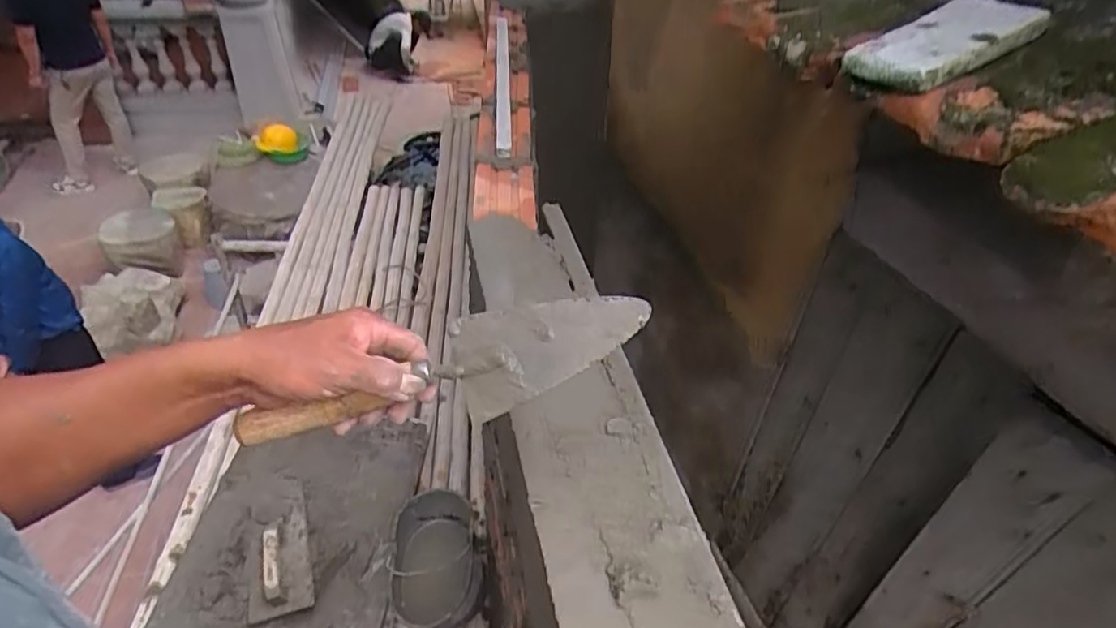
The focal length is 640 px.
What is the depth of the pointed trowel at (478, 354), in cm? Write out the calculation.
Opposite edges: (249, 445), (608, 297)
True size ≈ 30.6 cm
Apparent size = √((608 - 249)² + (445 - 297)²) = 388 px
Depth = focal length · true size / apparent size = 640 · 30.6 / 388 = 50.5 cm
